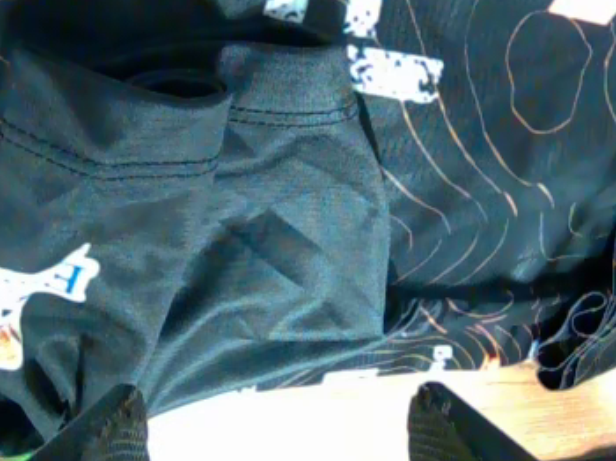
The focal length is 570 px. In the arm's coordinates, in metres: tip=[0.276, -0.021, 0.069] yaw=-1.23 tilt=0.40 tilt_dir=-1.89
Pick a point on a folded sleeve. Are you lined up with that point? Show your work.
Folded sleeve: pixel (189, 192)
Where the gripper would land: (199, 202)
Gap right in the image ≈ -0.003 m
Gap up in the image ≈ 0.004 m
Image right, in the arm's axes = (cos(yaw), sin(yaw)) = (cos(-1.23), sin(-1.23)) = (0.334, -0.942)
Image up, in the arm's axes = (-sin(yaw), cos(yaw)) = (0.942, 0.334)
Move = gap right * image right + gap up * image up = -0.003 * (0.334, -0.942) + 0.004 * (0.942, 0.334) = (0.003, 0.004) m
New position = tip + move = (0.276, -0.021) + (0.003, 0.004) = (0.279, -0.017) m
Length of the move = sqrt(0.003^2 + 0.004^2) = 0.005 m
Lined up (within 0.02 m)? 0.005 < 0.02, so yes
